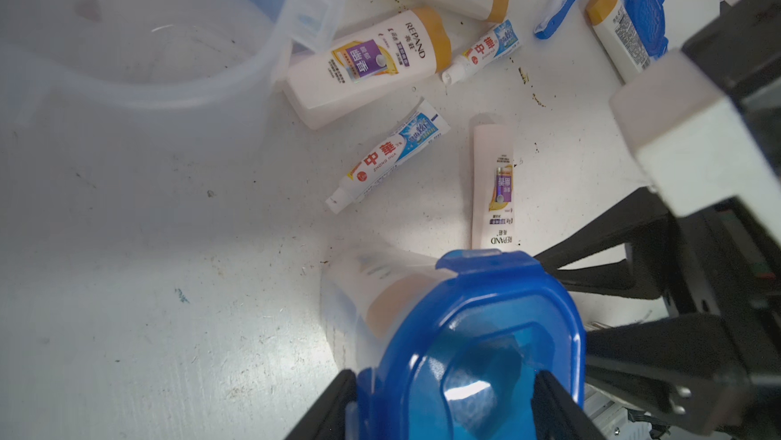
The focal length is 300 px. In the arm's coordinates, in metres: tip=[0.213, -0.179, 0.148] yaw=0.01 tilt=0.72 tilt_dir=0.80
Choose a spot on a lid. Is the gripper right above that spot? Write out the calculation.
Lid: pixel (477, 340)
Going straight down, the gripper lands at: (432, 379)
Offset right in the image ~ 0.007 m
Offset up in the image ~ 0.015 m
Image right, in the arm's axes = (cos(yaw), sin(yaw)) = (cos(0.01), sin(0.01)) = (1.000, 0.010)
Image up, in the arm's axes = (-sin(yaw), cos(yaw)) = (-0.010, 1.000)
Move = offset right * image right + offset up * image up = 0.007 * (1.000, 0.010) + 0.015 * (-0.010, 1.000) = (0.007, 0.015) m
Goal = tip + move = (0.213, -0.179) + (0.007, 0.015) = (0.220, -0.164) m
Distance to move = sqrt(0.007**2 + 0.015**2) = 0.017 m
Lined up (within 0.02 m)? 0.017 < 0.02, so yes
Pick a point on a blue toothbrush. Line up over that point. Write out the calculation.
Blue toothbrush: pixel (560, 4)
Going straight down, the gripper lands at: (432, 379)
Offset right in the image ~ 0.216 m
Offset up in the image ~ 0.247 m
Image right, in the arm's axes = (cos(yaw), sin(yaw)) = (cos(0.01), sin(0.01)) = (1.000, 0.010)
Image up, in the arm's axes = (-sin(yaw), cos(yaw)) = (-0.010, 1.000)
Move = offset right * image right + offset up * image up = 0.216 * (1.000, 0.010) + 0.247 * (-0.010, 1.000) = (0.214, 0.249) m
Goal = tip + move = (0.213, -0.179) + (0.214, 0.249) = (0.427, 0.070) m
Distance to move = sqrt(0.214**2 + 0.249**2) = 0.328 m
Lined up to begin with (within 0.02 m)? 0.328 >= 0.02, so no
